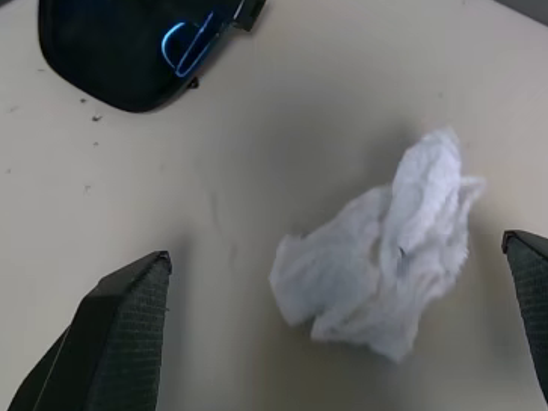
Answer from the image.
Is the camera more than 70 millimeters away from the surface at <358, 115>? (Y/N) Y
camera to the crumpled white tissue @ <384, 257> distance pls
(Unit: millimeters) 144 millimeters
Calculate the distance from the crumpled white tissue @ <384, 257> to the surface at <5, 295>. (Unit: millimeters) 102 millimeters
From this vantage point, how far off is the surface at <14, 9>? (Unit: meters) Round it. 0.21 meters
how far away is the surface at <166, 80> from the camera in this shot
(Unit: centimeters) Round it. 17 centimeters
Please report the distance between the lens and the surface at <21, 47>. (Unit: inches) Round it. 8 inches
